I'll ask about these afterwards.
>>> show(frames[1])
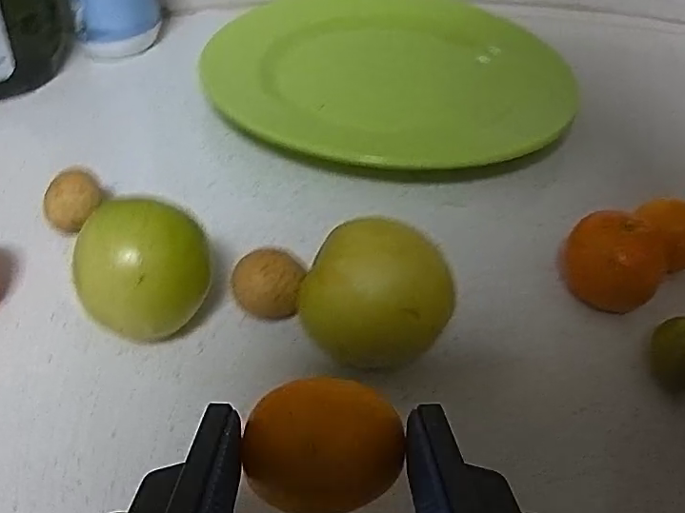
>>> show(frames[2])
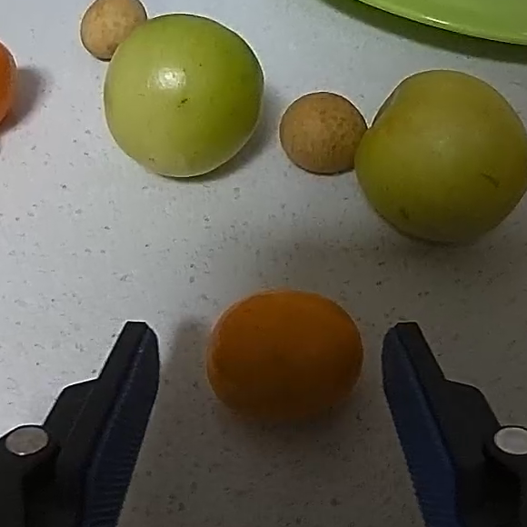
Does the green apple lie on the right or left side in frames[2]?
right
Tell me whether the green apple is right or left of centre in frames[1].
left
